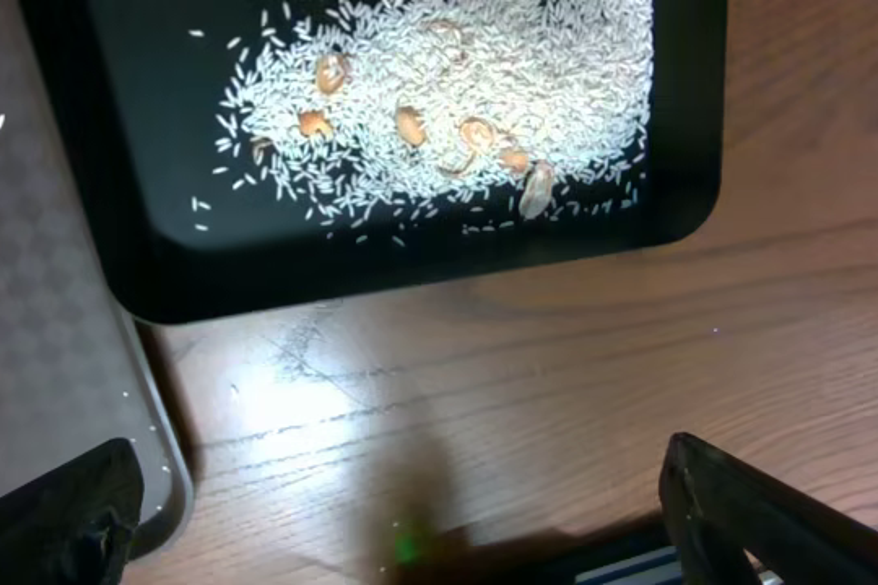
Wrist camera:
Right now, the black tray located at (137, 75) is 22 centimeters from the gripper tips.
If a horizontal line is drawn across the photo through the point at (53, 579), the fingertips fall above it.
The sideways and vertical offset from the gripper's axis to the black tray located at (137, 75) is 11 centimeters to the left and 6 centimeters up.
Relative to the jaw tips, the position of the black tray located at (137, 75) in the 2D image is higher.
